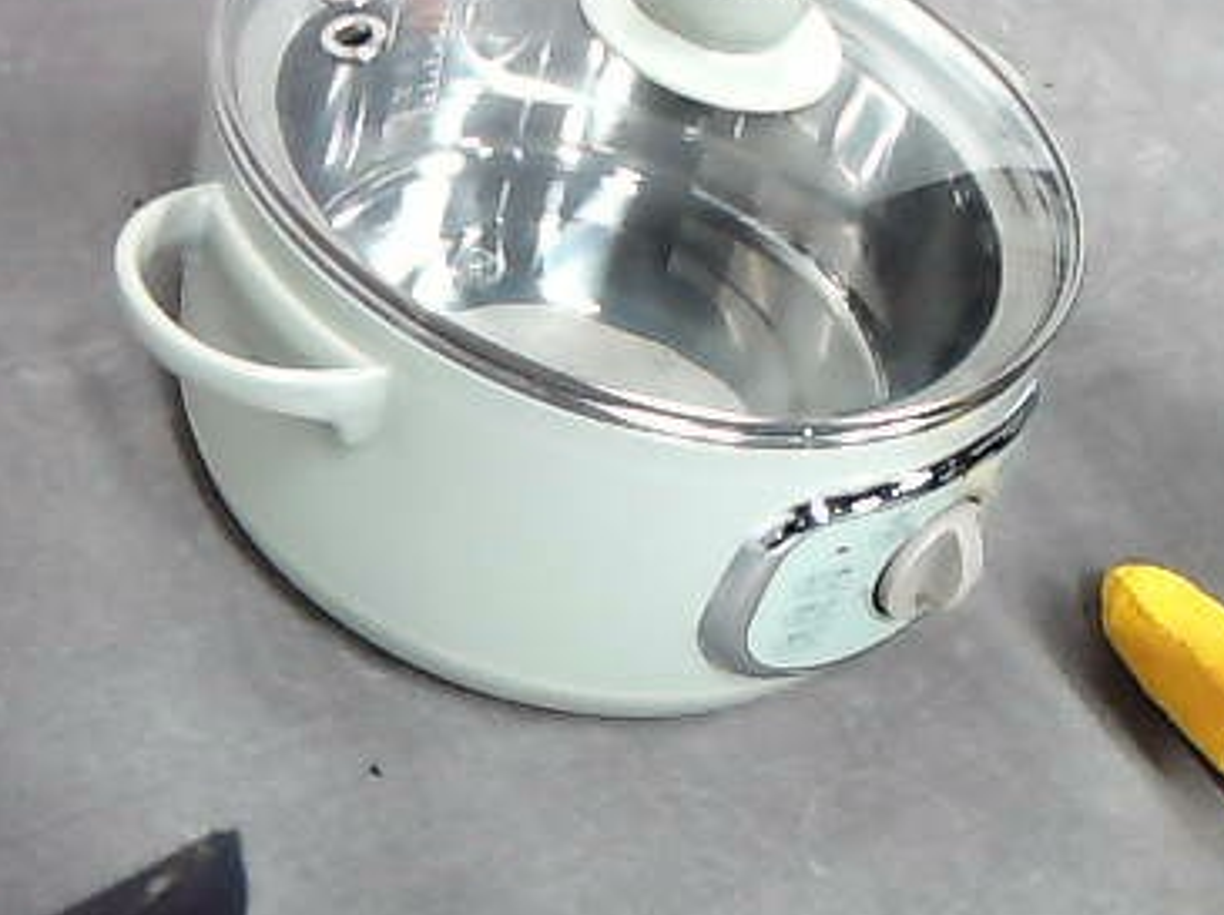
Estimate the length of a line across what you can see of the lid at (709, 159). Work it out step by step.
Real size ≈ 23.7 cm
Edges: (217, 100), (1073, 203)
Size in pixels = √((1073 − 217)² + (203 − 100)²) = 862 px
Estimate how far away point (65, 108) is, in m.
0.548
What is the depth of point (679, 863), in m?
0.431
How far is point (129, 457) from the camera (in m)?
0.462
